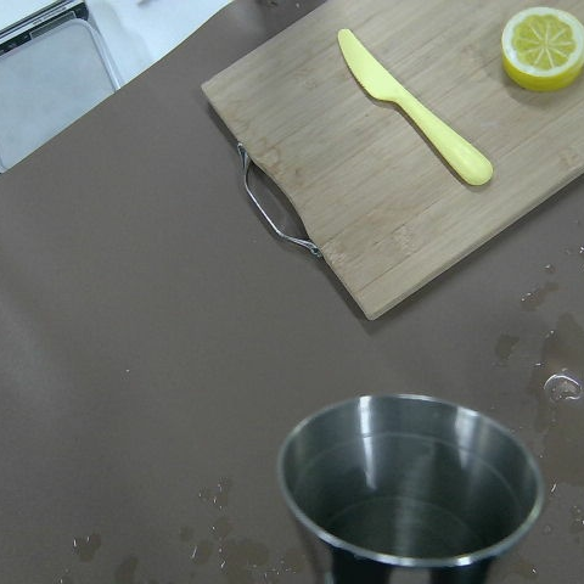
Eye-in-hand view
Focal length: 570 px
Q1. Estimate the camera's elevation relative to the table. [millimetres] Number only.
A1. 403

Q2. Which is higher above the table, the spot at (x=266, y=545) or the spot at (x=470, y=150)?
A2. spot at (x=470, y=150)

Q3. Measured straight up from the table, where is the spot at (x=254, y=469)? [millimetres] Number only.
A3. 0

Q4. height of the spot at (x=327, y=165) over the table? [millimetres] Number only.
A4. 16

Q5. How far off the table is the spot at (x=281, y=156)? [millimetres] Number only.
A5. 16

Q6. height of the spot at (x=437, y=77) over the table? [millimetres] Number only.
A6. 16

